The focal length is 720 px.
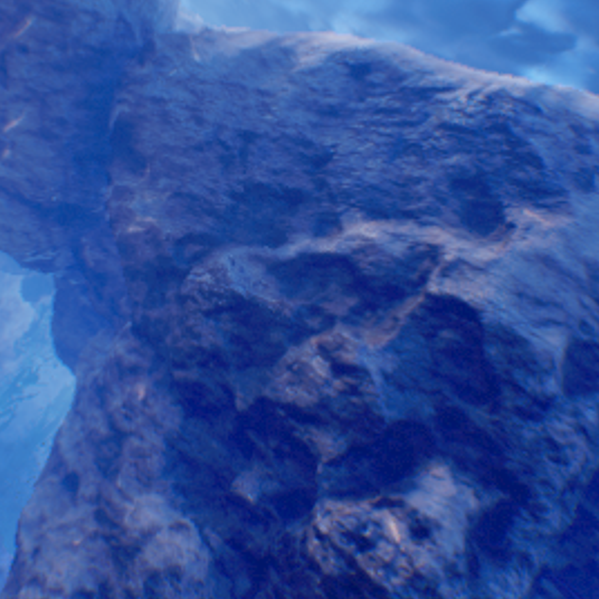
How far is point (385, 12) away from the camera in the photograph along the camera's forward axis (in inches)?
526

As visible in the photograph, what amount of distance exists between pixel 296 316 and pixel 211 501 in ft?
5.75

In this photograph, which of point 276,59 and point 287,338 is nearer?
point 287,338

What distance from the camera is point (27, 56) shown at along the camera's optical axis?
6785mm

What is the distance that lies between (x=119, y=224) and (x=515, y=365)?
3.95 meters

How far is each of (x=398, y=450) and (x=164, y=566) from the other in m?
2.01

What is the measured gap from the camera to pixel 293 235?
6585 millimetres

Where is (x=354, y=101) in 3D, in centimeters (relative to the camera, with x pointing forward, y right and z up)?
(694, 52, 198)

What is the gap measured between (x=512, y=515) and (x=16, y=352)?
1321 centimetres

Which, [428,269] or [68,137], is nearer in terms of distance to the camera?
[428,269]

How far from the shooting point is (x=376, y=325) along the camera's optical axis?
592 centimetres

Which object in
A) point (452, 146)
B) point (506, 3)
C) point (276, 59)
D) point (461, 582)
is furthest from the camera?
point (506, 3)

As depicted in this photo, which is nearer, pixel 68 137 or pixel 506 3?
pixel 68 137

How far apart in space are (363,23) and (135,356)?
9880 mm

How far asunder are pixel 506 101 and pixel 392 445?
10.4 feet

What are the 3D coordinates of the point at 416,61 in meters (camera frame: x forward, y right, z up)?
(7.00, 1.14, 2.40)

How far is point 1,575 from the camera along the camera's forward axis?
43.2 feet

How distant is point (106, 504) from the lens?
255 inches

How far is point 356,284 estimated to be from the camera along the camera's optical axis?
20.0 ft

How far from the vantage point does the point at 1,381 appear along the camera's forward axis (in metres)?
16.5

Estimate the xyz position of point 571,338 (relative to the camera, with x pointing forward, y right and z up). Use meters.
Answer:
(5.72, 2.01, -0.24)

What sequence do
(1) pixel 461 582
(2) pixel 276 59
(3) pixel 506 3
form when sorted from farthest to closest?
(3) pixel 506 3
(2) pixel 276 59
(1) pixel 461 582

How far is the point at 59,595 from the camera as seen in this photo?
5.99 meters
